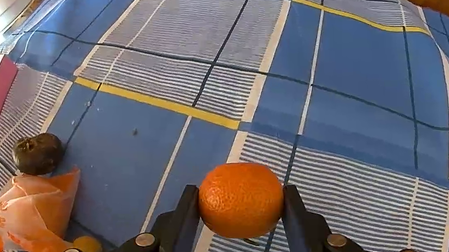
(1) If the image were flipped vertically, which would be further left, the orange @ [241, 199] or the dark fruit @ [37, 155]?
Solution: the dark fruit
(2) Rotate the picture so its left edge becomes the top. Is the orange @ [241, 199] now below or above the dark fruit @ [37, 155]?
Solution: below
